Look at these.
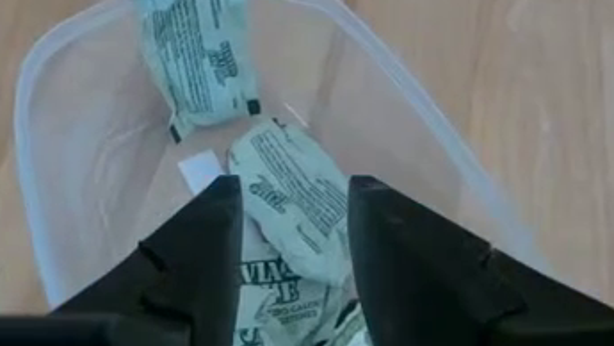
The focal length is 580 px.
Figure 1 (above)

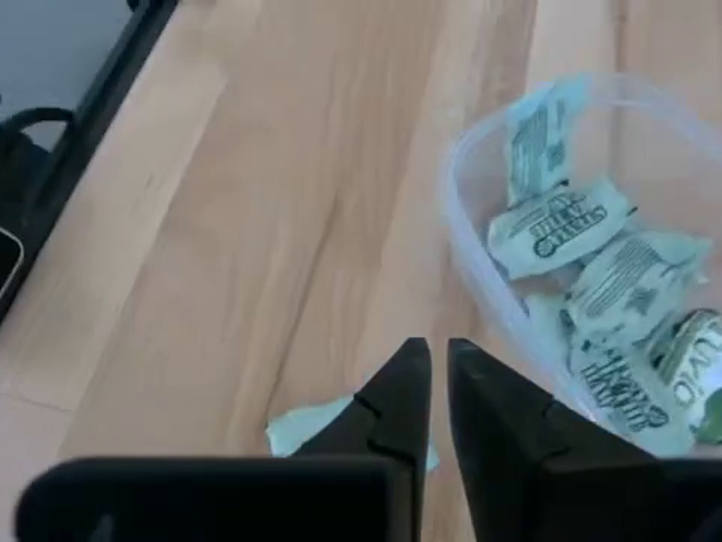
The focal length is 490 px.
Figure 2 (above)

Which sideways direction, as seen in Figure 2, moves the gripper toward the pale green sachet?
right
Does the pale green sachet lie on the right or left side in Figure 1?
left
